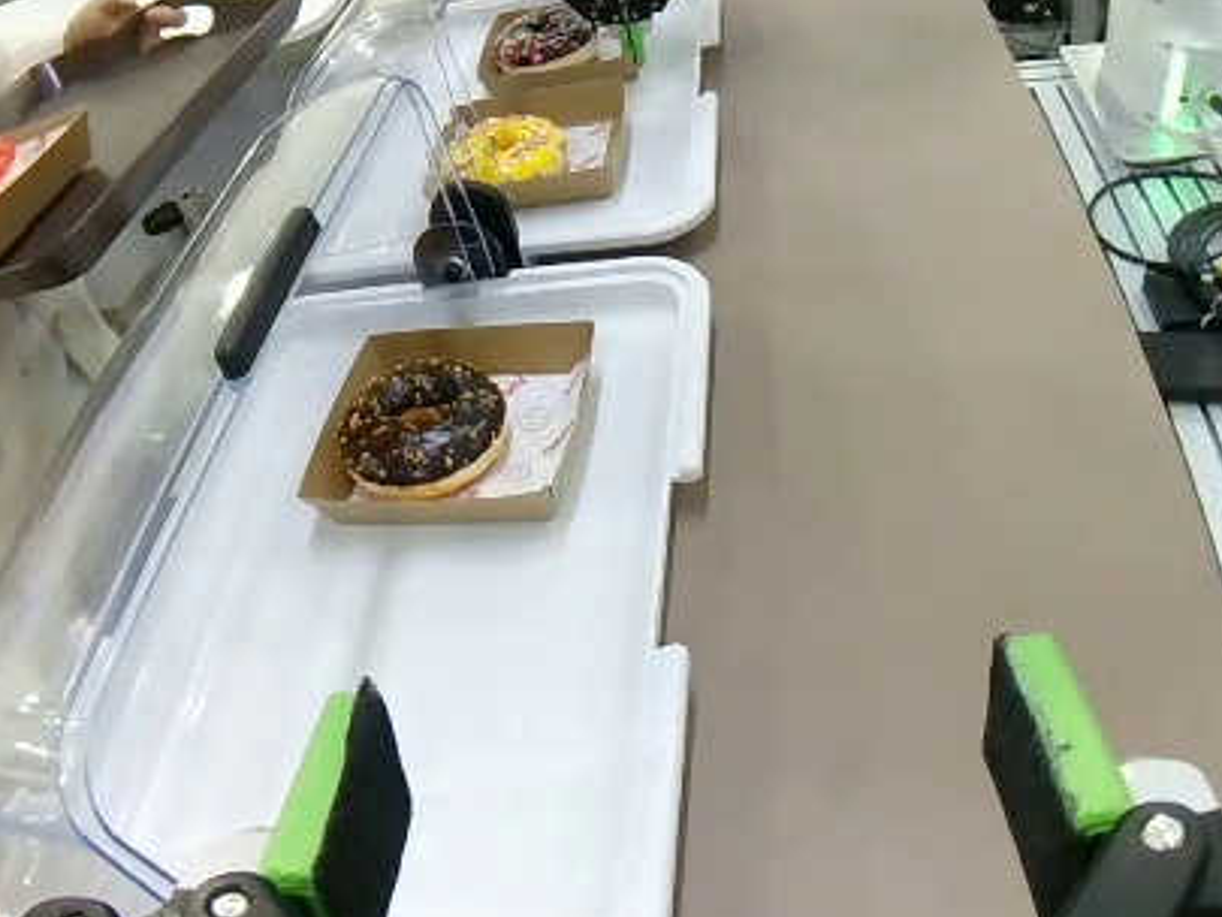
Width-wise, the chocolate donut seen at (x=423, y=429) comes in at 3.6 in.
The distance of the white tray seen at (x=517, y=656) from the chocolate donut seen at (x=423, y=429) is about 5.6 in.
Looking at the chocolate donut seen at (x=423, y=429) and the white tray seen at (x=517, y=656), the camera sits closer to the white tray.
